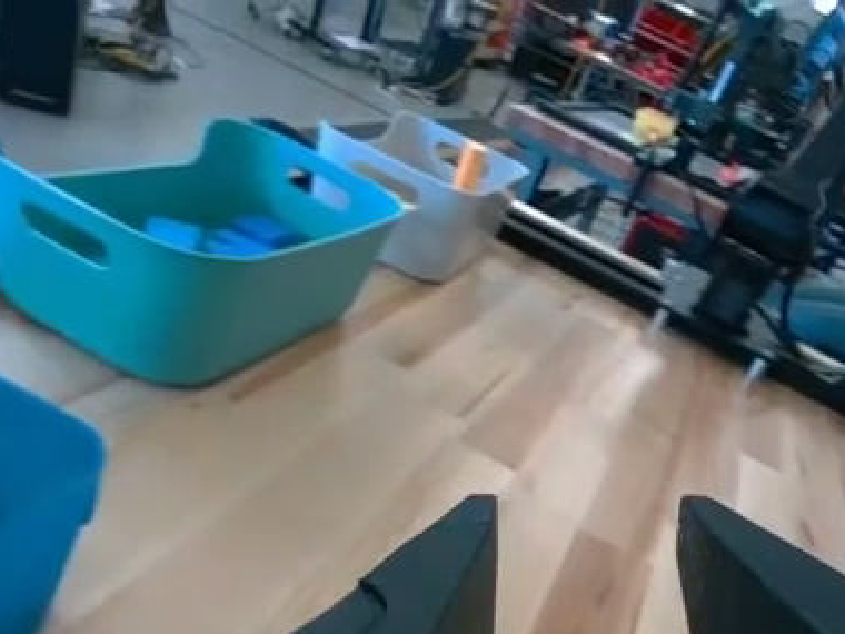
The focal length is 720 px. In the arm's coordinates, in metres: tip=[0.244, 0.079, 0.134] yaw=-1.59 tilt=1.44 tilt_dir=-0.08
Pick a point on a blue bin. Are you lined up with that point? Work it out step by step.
Blue bin: pixel (181, 312)
Going straight down, the gripper lands: below the image
Error right in the image ≈ -0.136 m
Error up in the image ≈ 0.204 m
Image right, in the arm's axes = (cos(yaw), sin(yaw)) = (cos(-1.59), sin(-1.59)) = (-0.019, -1.000)
Image up, in the arm's axes = (-sin(yaw), cos(yaw)) = (1.000, -0.019)
Move = error right * image right + error up * image up = -0.136 * (-0.019, -1.000) + 0.204 * (1.000, -0.019) = (0.207, 0.132) m
New position = tip + move = (0.244, 0.079) + (0.207, 0.132) = (0.451, 0.211) m
Length of the move = sqrt(0.207^2 + 0.132^2) = 0.246 m
Lined up (within 0.02 m)? 0.246 >= 0.02, so no
